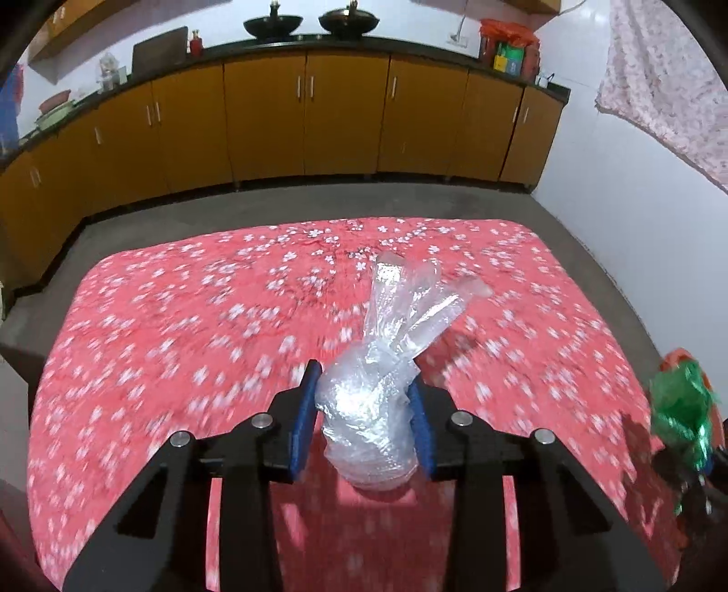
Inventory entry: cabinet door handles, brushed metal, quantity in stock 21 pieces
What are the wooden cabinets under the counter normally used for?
Storing kitchen items
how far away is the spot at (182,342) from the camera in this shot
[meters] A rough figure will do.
Close to 0.16 m.
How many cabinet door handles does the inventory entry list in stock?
The entry lists 21 pieces in stock.
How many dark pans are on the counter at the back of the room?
There are two dark pans on the counter.
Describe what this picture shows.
A black gripper with blue pads is closed around a crumpled clear plastic bundle over a red surface with white flowers, with a kitchen counter and brown cabinets behind it.
